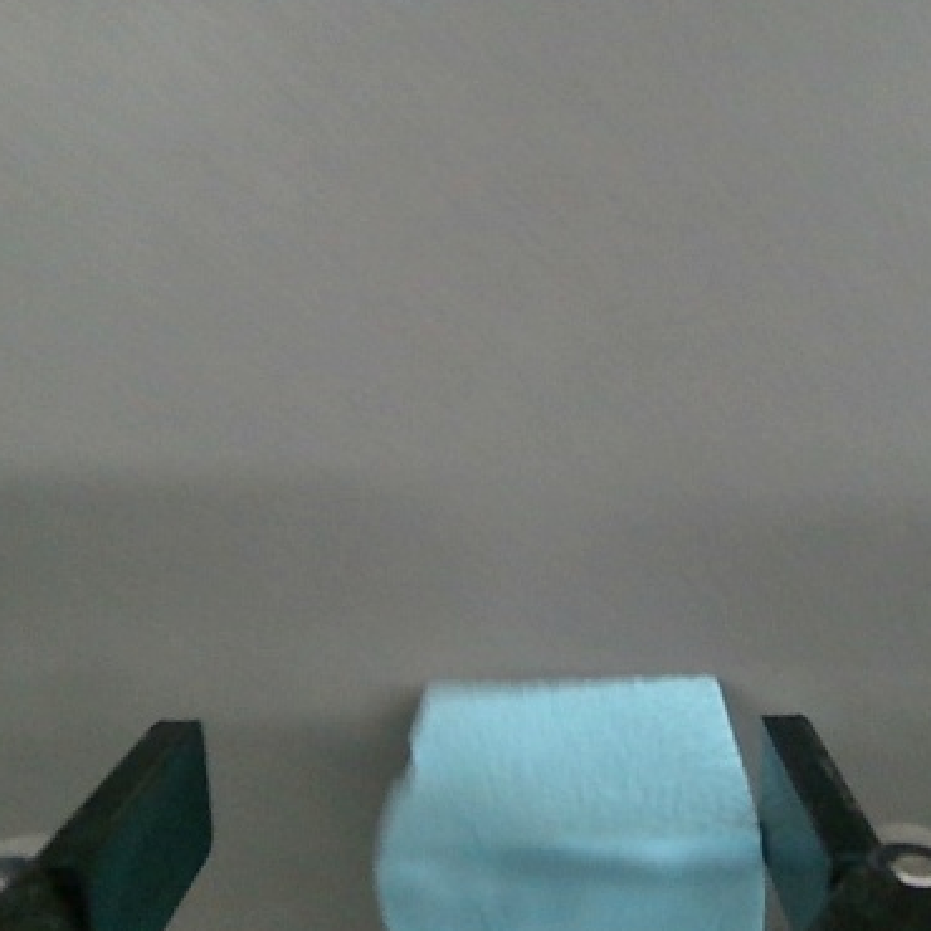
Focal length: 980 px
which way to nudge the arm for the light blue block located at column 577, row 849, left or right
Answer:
The answer is right.
